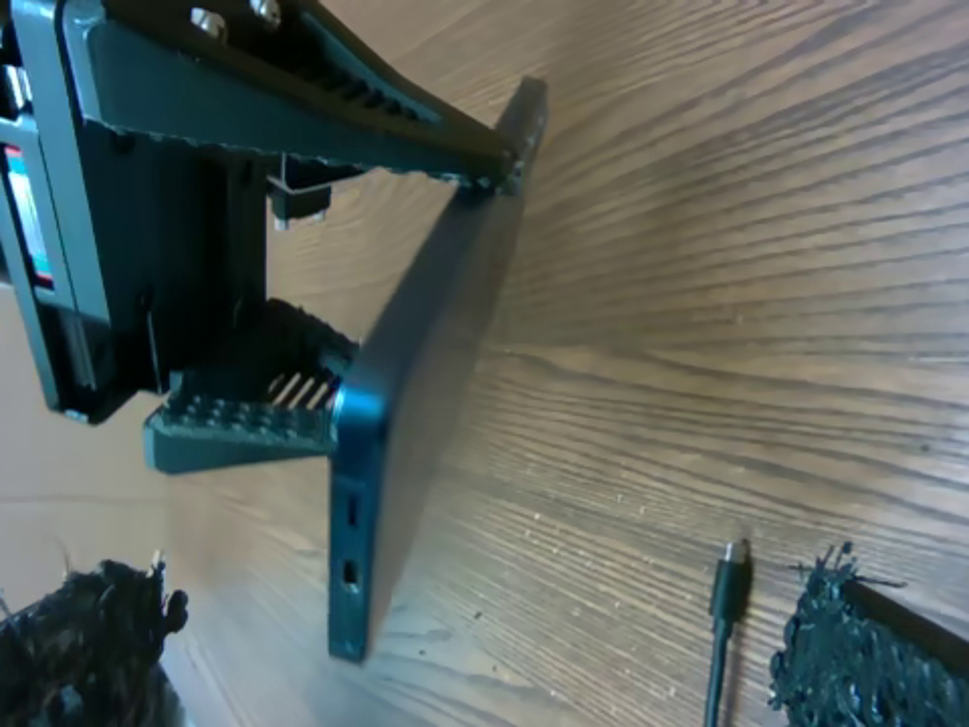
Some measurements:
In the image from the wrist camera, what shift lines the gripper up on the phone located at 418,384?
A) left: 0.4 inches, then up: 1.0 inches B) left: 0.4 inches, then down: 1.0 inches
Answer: A
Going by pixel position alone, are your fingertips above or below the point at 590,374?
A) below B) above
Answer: A
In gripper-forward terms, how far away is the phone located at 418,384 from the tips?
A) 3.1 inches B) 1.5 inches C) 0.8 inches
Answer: C
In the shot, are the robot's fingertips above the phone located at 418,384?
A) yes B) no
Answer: B
